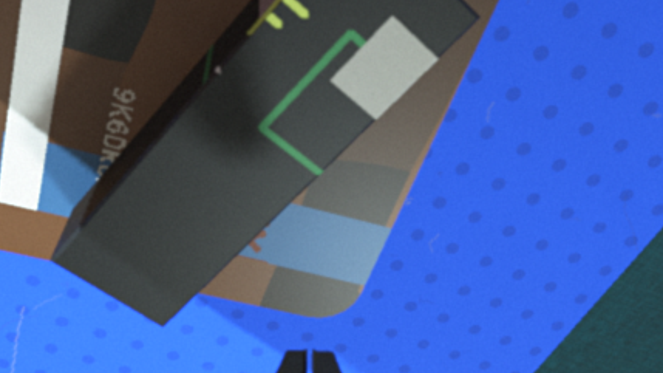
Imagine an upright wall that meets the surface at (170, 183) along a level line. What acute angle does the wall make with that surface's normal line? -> 0 deg
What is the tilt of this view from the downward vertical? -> 31 deg
